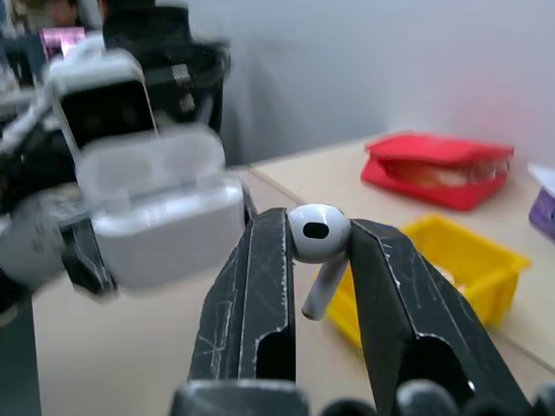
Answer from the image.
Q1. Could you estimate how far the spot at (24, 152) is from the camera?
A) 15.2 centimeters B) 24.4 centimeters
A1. B) 24.4 centimeters

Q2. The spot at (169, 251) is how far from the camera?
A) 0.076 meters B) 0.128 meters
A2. B) 0.128 meters

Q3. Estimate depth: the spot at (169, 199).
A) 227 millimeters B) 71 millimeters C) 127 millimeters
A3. C) 127 millimeters

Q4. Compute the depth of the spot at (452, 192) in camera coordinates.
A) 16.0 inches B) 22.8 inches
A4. B) 22.8 inches

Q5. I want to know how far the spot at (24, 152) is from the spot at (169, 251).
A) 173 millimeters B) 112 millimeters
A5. A) 173 millimeters

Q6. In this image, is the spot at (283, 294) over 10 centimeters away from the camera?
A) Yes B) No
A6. B) No

